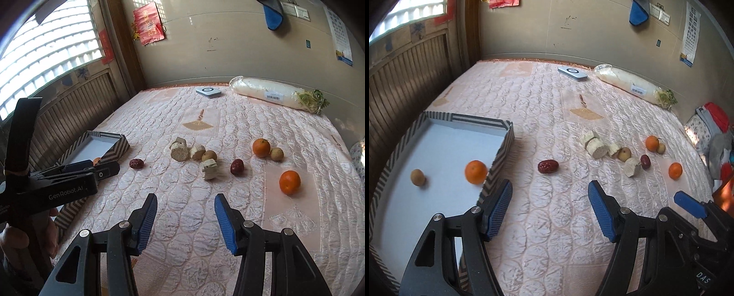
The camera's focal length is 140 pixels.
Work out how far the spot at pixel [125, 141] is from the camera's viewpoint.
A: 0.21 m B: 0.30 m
B
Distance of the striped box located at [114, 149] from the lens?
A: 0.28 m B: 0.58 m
A
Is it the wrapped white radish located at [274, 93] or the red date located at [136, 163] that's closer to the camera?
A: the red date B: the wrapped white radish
A
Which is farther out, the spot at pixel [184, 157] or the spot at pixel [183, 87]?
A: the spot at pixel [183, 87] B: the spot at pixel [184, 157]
A
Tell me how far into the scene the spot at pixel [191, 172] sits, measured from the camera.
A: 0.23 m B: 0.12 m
A
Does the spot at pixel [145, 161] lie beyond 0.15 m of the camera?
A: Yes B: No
A
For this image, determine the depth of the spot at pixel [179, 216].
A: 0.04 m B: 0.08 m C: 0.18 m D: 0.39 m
C
